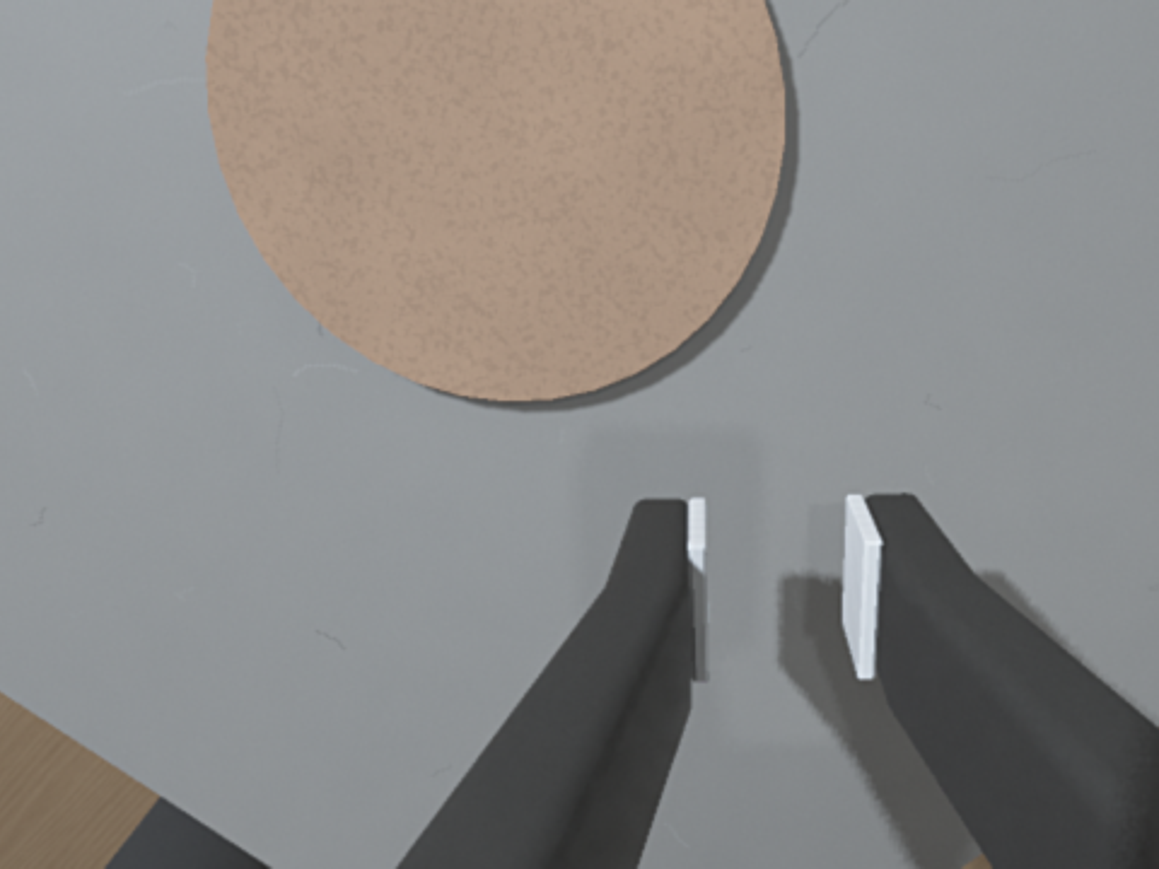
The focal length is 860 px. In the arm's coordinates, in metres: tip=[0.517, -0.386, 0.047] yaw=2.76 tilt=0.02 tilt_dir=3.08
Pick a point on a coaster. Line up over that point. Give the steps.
Coaster: at (501, 175)
Where the gripper would land: (756, 474)
Offset right in the image ≈ -0.042 m
Offset up in the image ≈ 0.056 m
Image right, in the arm's axes = (cos(yaw), sin(yaw)) = (cos(2.76), sin(2.76)) = (-0.928, 0.372)
Image up, in the arm's axes = (-sin(yaw), cos(yaw)) = (-0.372, -0.928)
Move = offset right × image right + offset up × image up = -0.042 × (-0.928, 0.372) + 0.056 × (-0.372, -0.928) = (0.018, -0.068) m
New position = tip + move = (0.517, -0.386) + (0.018, -0.068) = (0.535, -0.454) m
Distance to move = √(0.018² + (-0.068)²) = 0.070 m
Lined up already (within 0.02 m)? 0.070 ≥ 0.02, so no
